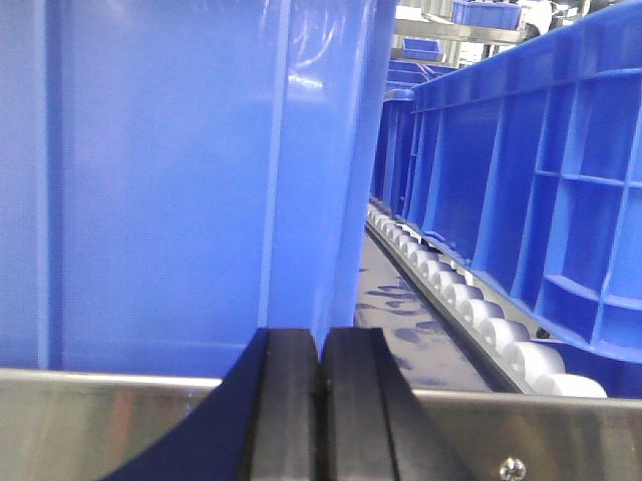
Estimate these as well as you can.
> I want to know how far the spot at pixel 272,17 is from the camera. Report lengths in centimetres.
I'd say 17.0 cm.
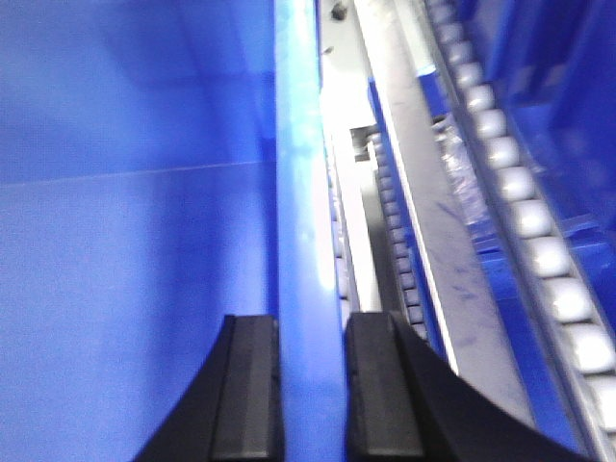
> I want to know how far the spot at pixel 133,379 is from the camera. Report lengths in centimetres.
I'd say 27.7 cm.
